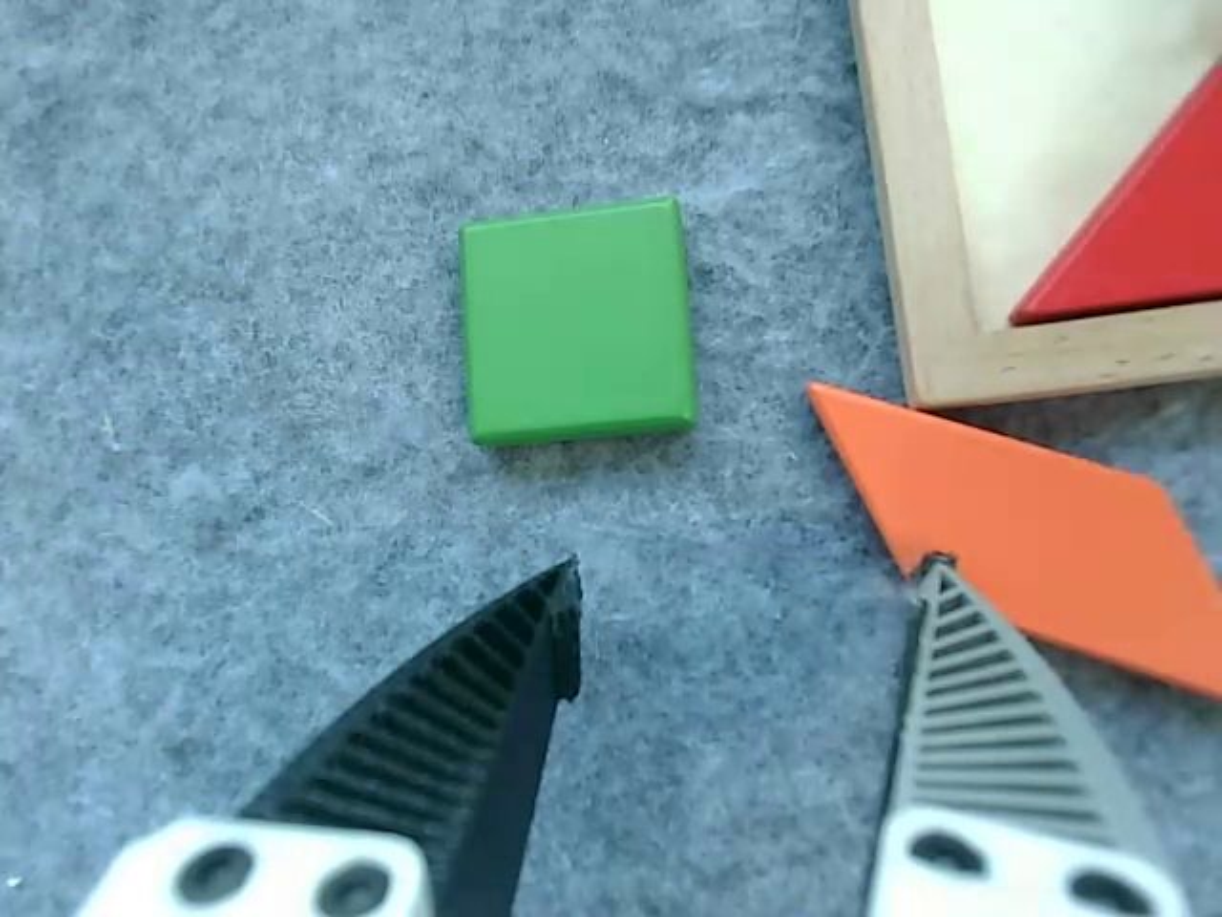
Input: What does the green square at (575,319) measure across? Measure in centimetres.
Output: 3.4
